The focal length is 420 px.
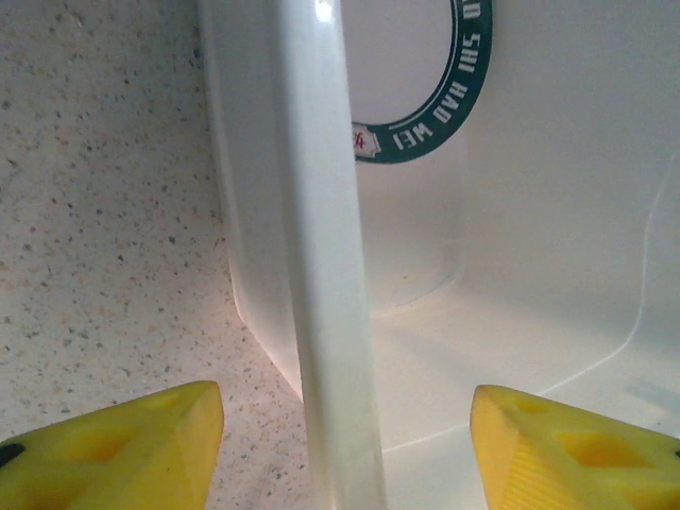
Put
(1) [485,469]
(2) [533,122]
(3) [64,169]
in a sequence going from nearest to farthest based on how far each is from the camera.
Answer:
(1) [485,469] → (3) [64,169] → (2) [533,122]

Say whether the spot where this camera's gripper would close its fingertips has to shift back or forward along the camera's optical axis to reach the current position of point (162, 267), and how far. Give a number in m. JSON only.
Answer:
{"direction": "forward", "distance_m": 0.137}

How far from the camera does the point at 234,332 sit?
253mm

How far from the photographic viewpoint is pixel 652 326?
0.22m

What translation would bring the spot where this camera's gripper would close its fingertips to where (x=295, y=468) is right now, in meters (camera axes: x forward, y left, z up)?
(0.188, 0.031, -0.112)

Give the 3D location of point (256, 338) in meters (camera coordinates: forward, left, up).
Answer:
(0.248, 0.050, -0.050)

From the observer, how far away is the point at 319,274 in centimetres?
7.4

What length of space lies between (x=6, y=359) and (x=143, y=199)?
102 mm

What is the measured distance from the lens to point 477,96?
0.28 meters

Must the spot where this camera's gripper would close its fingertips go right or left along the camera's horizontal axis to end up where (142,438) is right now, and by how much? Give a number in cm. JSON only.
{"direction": "left", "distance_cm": 3.3}

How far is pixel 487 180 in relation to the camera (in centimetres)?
30.7

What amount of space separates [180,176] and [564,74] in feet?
0.78

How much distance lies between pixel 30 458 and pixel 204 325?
0.19m

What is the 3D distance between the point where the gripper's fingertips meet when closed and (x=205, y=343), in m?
0.17

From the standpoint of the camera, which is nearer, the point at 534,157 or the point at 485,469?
the point at 485,469

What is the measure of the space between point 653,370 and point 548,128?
0.498ft

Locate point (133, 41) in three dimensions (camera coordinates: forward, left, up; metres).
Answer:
(0.214, 0.108, 0.111)

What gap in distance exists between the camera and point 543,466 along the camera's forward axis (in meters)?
0.06

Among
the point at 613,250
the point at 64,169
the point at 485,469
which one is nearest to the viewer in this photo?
the point at 485,469

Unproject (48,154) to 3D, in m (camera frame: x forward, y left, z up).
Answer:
(0.202, 0.144, 0.049)

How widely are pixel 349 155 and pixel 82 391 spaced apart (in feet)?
0.72

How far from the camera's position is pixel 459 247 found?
0.33 m

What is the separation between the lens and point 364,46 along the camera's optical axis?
242 mm

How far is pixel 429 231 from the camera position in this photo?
0.32m

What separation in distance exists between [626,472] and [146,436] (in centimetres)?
7.3

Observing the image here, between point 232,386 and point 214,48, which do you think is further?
point 232,386

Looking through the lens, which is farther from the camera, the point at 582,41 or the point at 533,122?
the point at 533,122
